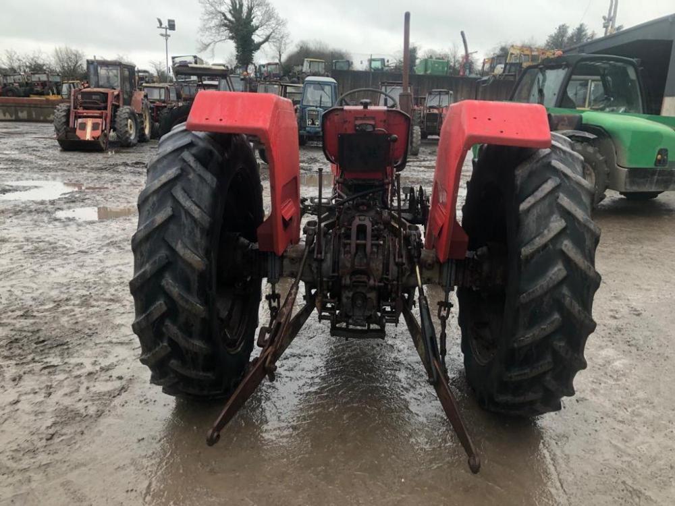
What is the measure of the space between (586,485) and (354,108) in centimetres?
259

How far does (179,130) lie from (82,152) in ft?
44.1

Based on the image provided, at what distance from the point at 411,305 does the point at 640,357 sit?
5.85 feet

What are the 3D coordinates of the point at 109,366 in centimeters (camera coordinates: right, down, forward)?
(-139, 69, 307)

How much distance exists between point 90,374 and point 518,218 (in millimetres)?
2524

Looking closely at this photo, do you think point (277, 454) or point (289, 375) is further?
point (289, 375)

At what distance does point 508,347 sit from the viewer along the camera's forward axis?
2.13 meters

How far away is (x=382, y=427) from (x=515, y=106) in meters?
1.64

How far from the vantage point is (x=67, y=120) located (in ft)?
46.0

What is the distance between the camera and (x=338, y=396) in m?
2.79

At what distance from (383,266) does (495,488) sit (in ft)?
3.62

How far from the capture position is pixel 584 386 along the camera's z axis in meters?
2.97

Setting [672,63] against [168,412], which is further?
[672,63]

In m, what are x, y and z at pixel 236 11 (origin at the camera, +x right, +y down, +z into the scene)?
(-8.34, -19.94, 41.72)

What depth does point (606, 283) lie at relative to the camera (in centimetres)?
478

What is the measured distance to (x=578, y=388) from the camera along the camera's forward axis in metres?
2.94

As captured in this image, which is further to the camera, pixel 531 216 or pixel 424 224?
pixel 424 224

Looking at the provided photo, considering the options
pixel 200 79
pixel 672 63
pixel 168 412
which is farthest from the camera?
pixel 200 79

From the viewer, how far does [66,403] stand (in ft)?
8.82

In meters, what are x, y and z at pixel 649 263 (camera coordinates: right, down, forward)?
(3.37, 0.11, 5.46)

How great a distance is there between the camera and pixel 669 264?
5449mm

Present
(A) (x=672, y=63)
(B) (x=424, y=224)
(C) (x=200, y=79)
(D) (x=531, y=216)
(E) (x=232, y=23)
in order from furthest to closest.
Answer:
(E) (x=232, y=23)
(C) (x=200, y=79)
(A) (x=672, y=63)
(B) (x=424, y=224)
(D) (x=531, y=216)

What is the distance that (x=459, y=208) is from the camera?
25.8 feet
